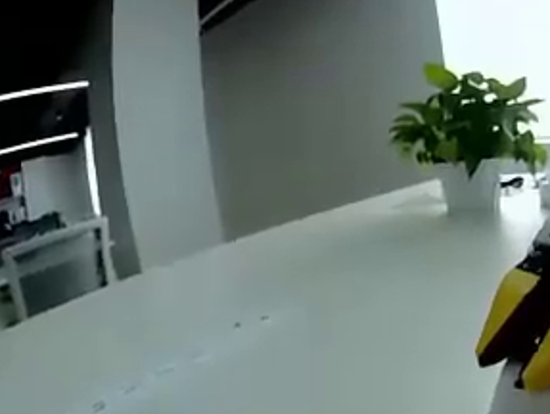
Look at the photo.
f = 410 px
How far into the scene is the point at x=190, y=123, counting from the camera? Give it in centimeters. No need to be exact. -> 291 cm
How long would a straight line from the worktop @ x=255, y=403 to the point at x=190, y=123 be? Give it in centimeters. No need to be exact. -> 279 cm
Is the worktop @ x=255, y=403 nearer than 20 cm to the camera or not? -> nope
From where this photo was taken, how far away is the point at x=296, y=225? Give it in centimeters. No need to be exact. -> 121 cm
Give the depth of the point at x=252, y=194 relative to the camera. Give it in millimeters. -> 3650 mm
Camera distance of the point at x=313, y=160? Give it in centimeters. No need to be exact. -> 303 cm
